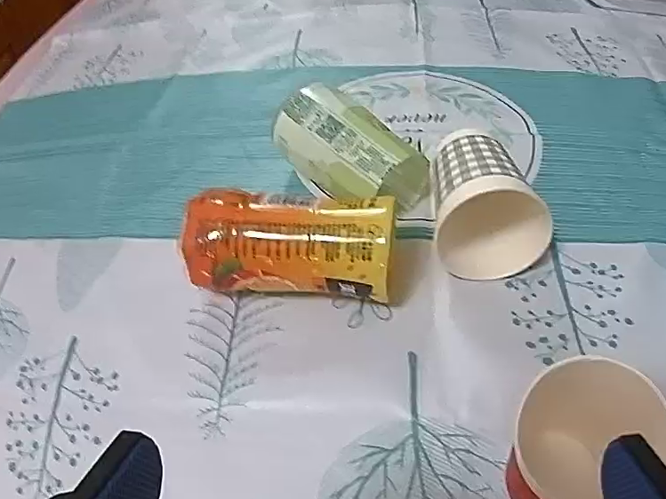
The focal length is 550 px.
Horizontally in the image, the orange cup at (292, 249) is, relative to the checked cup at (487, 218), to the left.
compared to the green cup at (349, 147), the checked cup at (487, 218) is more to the right in this shot.
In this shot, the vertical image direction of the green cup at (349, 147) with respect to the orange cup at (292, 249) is up.
